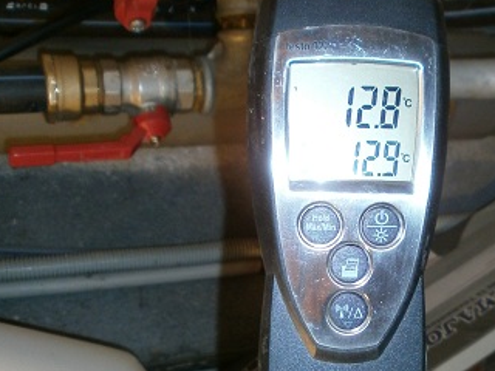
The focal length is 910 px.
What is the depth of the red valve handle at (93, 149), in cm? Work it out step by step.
Edge pixels: (8, 164), (171, 123)
Physical size ≈ 12.6 cm
Size in pixels = √((171 - 8)² + (164 - 123)²) = 168 px
Distance from the camera = focal length · physical size / size in pixels = 910 · 12.6 / 168 = 68.2 cm
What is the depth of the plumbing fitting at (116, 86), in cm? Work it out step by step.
Edge pixels: (45, 86), (213, 86)
Physical size ≈ 12.6 cm
Size in pixels = 213 - 45 = 168 px
Distance from the camera = focal length · physical size / size in pixels = 910 · 12.6 / 168 = 68.2 cm
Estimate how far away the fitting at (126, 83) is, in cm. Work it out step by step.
Edge pixels: (45, 86), (213, 86)
Physical size ≈ 12.6 cm
Size in pixels = 213 - 45 = 168 px
Distance from the camera = focal length · physical size / size in pixels = 910 · 12.6 / 168 = 68.2 cm
